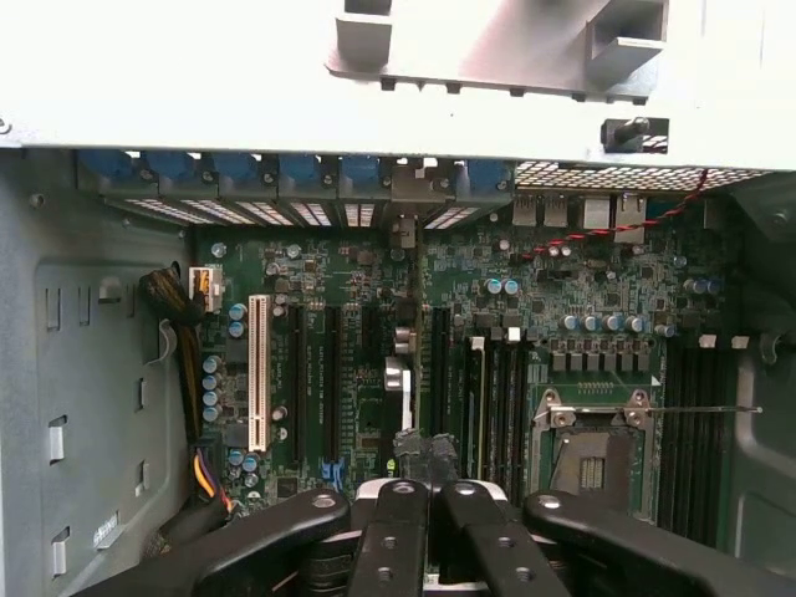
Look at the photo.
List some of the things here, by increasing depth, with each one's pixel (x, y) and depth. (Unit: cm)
- black cable bundle: [162, 289], 20.7 cm
- black cable bundle: [192, 522], 22.0 cm
- green motherboard: [542, 363], 29.1 cm

